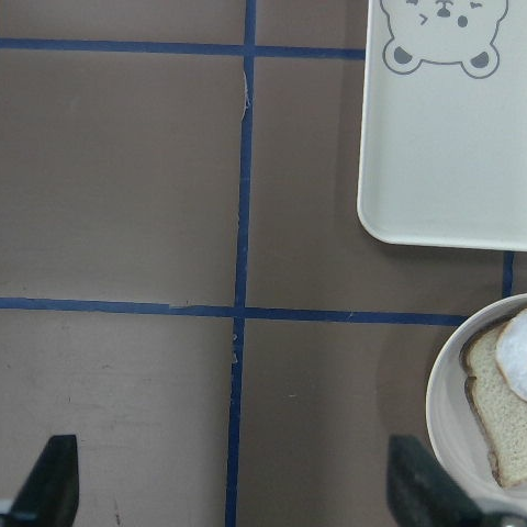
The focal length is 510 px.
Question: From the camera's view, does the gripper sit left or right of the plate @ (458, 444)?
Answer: left

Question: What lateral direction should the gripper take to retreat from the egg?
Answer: left

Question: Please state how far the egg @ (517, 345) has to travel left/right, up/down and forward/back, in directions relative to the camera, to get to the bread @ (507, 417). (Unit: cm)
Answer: left by 0.4 cm / down by 6.5 cm / forward by 0.6 cm

